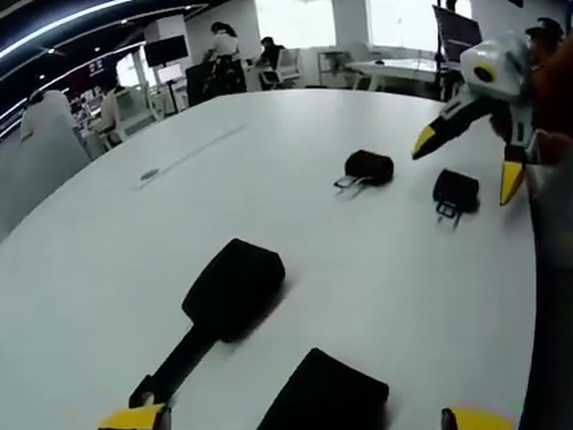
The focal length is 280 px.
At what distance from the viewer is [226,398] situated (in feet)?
0.469

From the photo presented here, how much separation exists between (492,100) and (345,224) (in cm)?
24.3

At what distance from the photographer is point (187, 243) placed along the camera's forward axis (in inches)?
10.93

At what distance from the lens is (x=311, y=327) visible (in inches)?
7.03

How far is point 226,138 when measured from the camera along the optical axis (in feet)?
1.777

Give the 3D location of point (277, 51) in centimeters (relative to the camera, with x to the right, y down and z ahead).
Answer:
(-15.9, -251.2, 374.9)

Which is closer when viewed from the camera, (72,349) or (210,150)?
(72,349)

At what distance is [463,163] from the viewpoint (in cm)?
34.6

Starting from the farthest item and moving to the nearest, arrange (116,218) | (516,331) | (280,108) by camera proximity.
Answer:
(280,108) → (116,218) → (516,331)

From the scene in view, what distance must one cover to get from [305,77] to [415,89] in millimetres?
2602

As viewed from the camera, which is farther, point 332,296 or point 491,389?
point 332,296

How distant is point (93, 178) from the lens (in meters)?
0.569

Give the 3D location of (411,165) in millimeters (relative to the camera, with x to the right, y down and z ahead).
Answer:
(166, -73, 351)

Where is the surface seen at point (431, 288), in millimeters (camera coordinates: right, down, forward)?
(111, 52, 188)

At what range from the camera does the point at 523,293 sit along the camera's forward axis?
0.164 m

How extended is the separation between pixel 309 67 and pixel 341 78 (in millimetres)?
617

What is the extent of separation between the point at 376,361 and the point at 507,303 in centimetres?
12.1

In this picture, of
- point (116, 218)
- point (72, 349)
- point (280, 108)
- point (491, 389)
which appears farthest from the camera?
point (280, 108)

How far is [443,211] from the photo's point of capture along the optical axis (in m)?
0.261

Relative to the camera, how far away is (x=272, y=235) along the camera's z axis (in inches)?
10.43

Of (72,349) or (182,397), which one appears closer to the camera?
(182,397)

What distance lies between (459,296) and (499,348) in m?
0.052

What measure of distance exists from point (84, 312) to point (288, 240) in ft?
0.729
